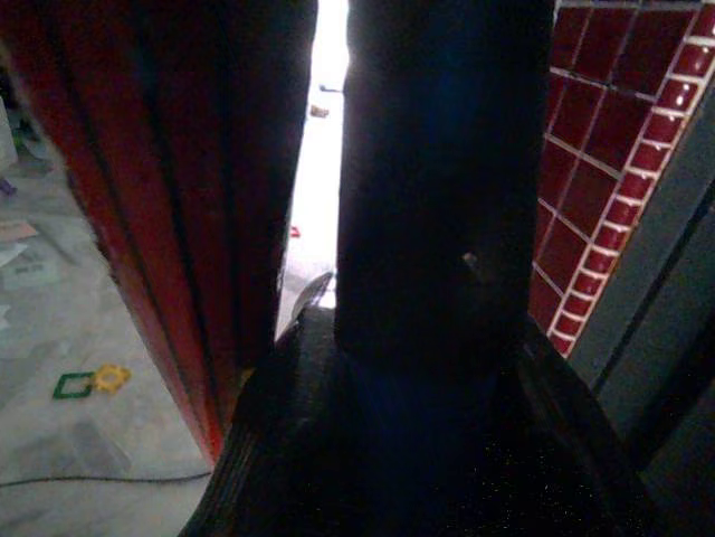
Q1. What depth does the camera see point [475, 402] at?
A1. I'd estimate 6.2 cm.

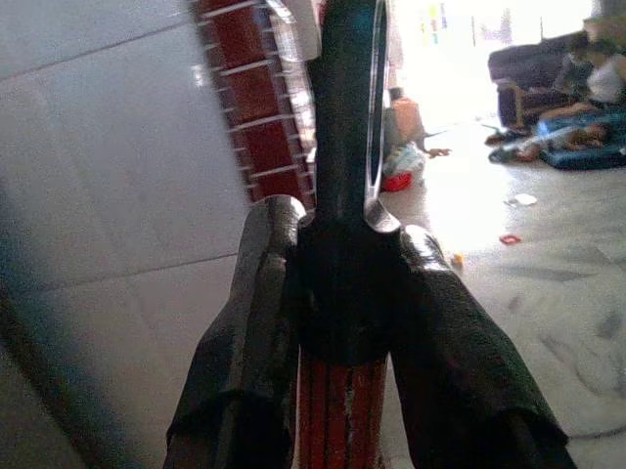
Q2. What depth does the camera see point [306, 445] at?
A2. I'd estimate 9.4 cm.

